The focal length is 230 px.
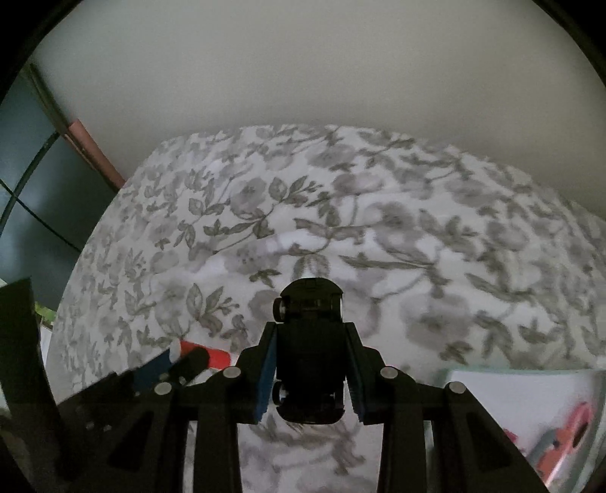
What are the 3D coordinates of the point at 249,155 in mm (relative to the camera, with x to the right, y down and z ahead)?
(-103, -199, 375)

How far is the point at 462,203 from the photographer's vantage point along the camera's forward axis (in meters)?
0.240

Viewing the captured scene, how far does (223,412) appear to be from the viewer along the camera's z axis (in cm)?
5.5

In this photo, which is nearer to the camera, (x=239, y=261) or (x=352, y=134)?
(x=239, y=261)

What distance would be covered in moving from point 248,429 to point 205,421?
18.0cm

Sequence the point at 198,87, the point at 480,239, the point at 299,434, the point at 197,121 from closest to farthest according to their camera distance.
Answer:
the point at 299,434
the point at 480,239
the point at 198,87
the point at 197,121

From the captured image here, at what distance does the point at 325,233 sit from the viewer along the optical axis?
256 millimetres

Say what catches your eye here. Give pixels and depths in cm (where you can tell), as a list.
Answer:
- black toy car (310, 349): 10.3 cm
- pale green bin (530, 410)
- dark window (34, 197)
- blanket (379, 243): 23.8 cm
- red bottle (219, 360): 17.2 cm

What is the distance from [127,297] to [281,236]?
0.279m

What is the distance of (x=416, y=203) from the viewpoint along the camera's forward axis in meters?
0.254

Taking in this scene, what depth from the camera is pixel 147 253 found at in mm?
330

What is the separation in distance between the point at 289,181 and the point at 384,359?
25.9 cm

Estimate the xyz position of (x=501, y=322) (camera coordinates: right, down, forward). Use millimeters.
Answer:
(197, 56, 171)

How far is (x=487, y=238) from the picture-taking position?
0.213 metres

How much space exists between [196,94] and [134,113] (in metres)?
0.354

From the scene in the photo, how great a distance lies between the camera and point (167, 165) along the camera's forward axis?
1.504 feet

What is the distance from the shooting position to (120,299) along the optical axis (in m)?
0.299

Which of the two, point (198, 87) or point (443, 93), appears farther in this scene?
point (198, 87)
